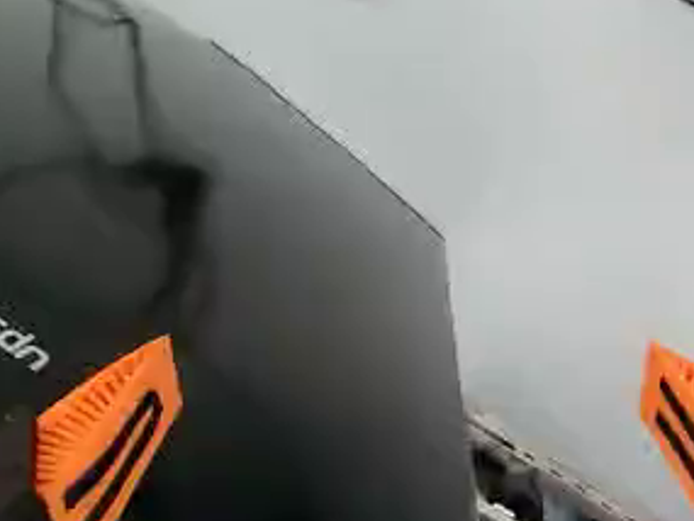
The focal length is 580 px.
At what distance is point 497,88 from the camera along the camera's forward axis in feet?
2.82

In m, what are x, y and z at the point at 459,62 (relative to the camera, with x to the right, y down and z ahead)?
(0.171, -0.300, 0.856)

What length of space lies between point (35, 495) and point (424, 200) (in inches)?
32.36

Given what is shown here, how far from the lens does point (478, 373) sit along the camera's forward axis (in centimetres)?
97.0

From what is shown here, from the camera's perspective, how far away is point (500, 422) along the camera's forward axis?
98.0cm

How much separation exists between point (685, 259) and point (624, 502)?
1.387 feet

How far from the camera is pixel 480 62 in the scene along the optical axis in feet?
2.80

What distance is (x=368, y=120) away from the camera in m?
0.89

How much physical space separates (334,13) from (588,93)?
1.321 feet

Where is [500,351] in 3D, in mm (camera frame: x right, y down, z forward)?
(257, 153, 954)

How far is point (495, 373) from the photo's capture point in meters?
0.96

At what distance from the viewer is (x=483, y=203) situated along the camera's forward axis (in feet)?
2.96

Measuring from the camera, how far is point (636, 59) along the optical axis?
82.3cm

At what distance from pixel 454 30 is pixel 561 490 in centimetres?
73.5
